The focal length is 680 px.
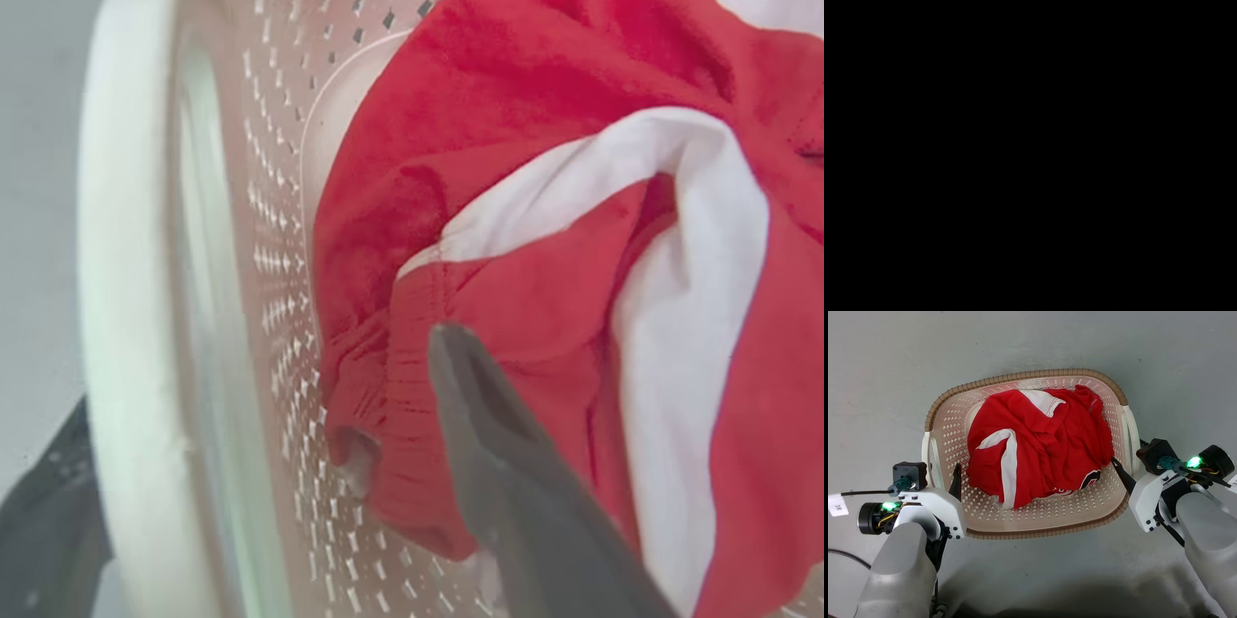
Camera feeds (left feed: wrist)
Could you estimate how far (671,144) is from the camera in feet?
0.560

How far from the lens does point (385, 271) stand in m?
0.210

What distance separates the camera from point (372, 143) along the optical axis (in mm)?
214

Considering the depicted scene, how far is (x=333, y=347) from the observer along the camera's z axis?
0.677 feet

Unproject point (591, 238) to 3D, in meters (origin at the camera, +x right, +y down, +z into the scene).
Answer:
(0.043, -0.017, 0.174)

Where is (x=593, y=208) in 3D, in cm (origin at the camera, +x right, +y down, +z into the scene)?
(4.4, -2.5, 17.6)

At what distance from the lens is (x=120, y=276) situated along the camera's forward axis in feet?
0.201

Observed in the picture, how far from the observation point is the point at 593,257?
0.173 m

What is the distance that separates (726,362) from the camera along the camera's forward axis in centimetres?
15.6

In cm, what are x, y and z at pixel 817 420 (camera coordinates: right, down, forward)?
(8.9, 2.5, 16.1)

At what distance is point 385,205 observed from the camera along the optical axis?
0.680ft

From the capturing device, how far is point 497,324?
17.5 centimetres
